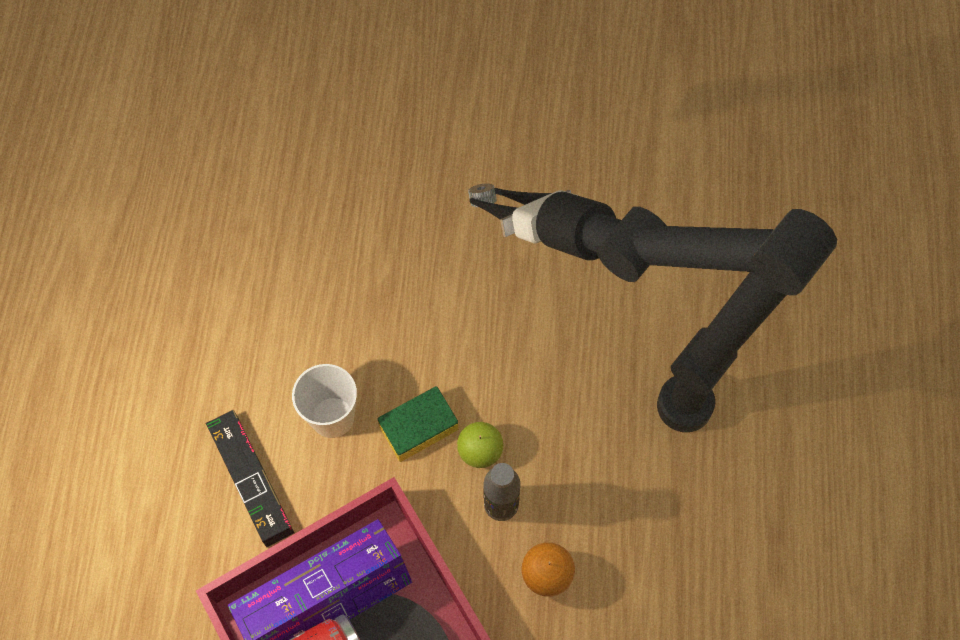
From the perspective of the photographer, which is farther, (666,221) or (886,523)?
(666,221)

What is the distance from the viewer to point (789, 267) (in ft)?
4.158

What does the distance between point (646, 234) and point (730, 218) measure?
0.546 metres

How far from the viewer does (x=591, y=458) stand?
1.807 meters

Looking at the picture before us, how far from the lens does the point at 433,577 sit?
173.9cm

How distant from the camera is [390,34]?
6.867 ft

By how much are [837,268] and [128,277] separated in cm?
107.8

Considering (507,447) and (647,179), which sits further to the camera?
(647,179)

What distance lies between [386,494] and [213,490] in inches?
10.09

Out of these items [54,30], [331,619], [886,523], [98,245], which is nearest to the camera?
[331,619]

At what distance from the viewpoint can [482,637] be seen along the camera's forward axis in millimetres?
1637

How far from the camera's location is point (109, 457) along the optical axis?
1.813m

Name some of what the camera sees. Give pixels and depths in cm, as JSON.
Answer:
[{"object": "sponge", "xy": [418, 423], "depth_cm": 179.0}, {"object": "bottle", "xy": [501, 492], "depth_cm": 166.0}]

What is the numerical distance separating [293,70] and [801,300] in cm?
89.0

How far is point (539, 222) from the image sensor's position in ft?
5.181

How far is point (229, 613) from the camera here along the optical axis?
1722mm

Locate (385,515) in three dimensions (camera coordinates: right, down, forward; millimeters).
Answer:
(-133, 274, 1774)

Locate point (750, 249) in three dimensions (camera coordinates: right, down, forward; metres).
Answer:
(0.283, -0.074, 1.322)
